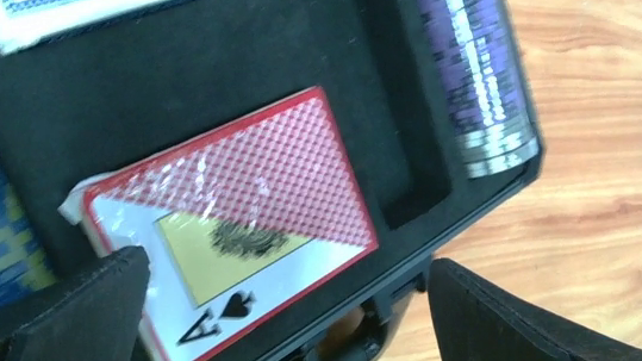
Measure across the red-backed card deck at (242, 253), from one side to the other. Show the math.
Actual size: about 6.4 cm
Edges: (195, 139), (269, 316)
Size in pixels = sqrt((269 - 195)^2 + (316 - 139)^2) = 192 px
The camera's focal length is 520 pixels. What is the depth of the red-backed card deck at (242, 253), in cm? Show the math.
Distance = focal length * actual size / size in pixels = 520 * 6.4 / 192 = 17.3 cm
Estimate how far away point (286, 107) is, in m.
0.17
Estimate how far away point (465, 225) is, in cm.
23.0
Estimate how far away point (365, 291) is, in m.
0.20
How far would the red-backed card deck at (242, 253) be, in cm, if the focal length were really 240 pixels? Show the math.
Distance = focal length * actual size / size in pixels = 240 * 6.4 / 192 = 8.0 cm
